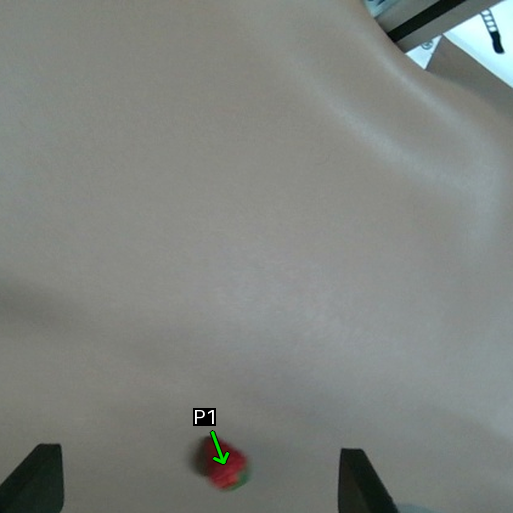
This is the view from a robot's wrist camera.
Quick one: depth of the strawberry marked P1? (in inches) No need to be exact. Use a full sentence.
Looking through the camera, the strawberry marked P1 is about 13 inches away.
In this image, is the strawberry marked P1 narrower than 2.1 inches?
Yep
